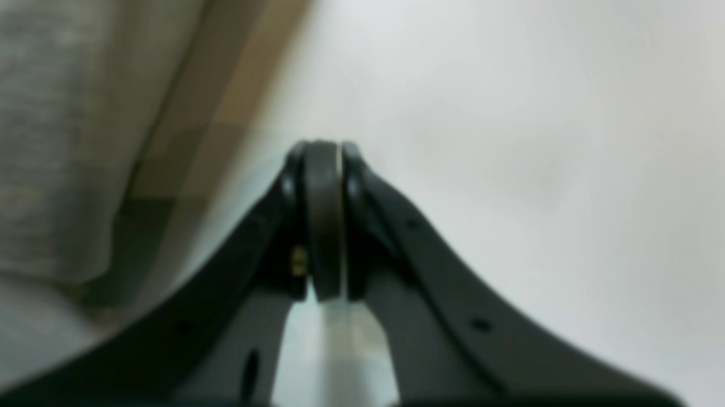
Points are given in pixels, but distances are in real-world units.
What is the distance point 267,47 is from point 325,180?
0.186 ft

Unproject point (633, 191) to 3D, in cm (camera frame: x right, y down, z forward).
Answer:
(7.6, -0.3, 11.1)

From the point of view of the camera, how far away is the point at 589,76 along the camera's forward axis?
0.357 feet

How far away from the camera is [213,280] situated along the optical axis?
0.216 feet

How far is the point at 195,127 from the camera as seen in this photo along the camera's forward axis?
0.13 meters

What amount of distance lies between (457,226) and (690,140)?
0.07 m

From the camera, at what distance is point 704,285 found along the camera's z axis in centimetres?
11.1

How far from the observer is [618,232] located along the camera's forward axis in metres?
0.11

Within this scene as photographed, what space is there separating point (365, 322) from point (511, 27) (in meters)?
0.10

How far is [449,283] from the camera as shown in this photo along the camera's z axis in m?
0.07

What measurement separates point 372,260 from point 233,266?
3.4cm

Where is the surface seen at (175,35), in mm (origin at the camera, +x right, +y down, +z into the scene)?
(-61, -55, 117)

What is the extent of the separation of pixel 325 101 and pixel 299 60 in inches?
0.61

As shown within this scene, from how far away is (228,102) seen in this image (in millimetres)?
123

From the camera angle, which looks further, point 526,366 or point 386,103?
point 386,103

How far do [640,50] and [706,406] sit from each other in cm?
10.3

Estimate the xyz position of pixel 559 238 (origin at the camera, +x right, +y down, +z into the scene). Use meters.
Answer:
(0.057, 0.010, 0.114)

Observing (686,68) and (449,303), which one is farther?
(686,68)

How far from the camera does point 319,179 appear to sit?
9.2 centimetres

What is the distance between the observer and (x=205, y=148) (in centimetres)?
12.6
